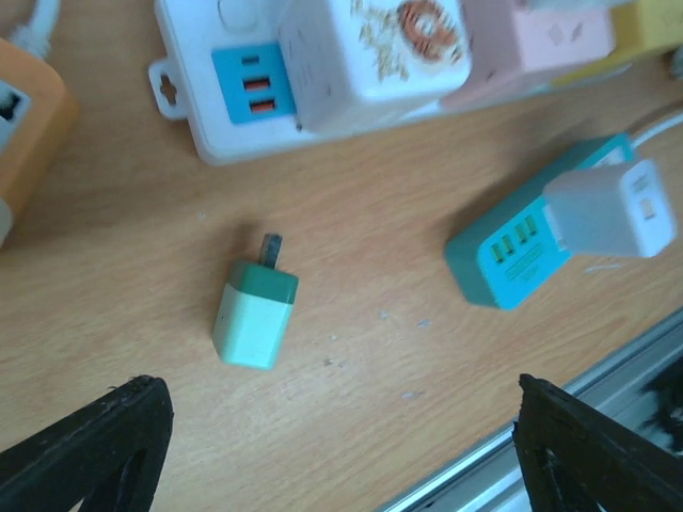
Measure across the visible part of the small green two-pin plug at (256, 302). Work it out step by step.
Real size: about 6.0 cm
Opposite edges: (241, 365), (274, 235)
Apparent size = sqrt((274 - 241)^2 + (365 - 235)^2) = 134 px
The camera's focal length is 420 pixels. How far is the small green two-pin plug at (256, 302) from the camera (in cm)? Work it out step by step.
Depth = focal length * real size / apparent size = 420 * 6.0 / 134 = 18.8 cm
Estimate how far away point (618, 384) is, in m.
0.34
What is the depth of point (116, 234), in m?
0.20
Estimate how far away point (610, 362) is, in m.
0.34
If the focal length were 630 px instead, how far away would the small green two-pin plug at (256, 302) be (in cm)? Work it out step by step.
Depth = focal length * real size / apparent size = 630 * 6.0 / 134 = 28.2 cm
